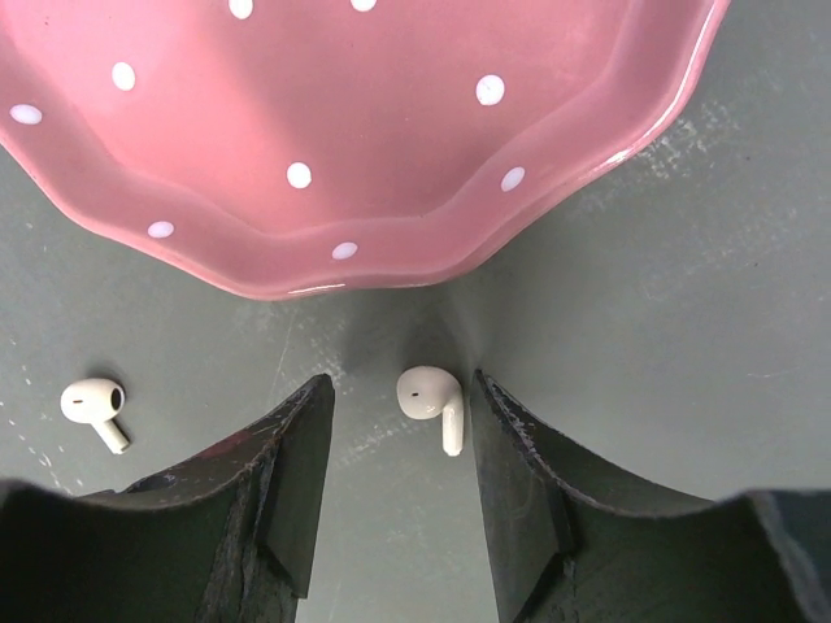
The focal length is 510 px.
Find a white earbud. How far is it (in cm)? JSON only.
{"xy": [429, 390], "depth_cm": 14.7}
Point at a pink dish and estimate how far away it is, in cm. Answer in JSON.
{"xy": [287, 148], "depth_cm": 12.7}
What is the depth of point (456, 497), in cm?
16.7
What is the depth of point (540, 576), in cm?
7.3
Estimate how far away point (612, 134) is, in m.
0.101
